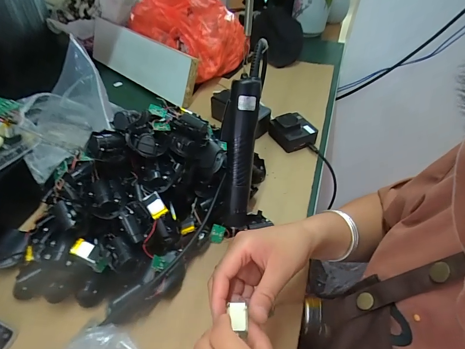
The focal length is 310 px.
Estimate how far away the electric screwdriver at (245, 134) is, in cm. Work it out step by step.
Edge pixels: (258, 40), (252, 224)
Actual size across the line of sight: about 24.3 cm
Apparent size = sqrt((258 - 252)^2 + (224 - 40)^2) = 184 px
Distance = focal length * actual size / apparent size = 310 * 24.3 / 184 = 40.9 cm
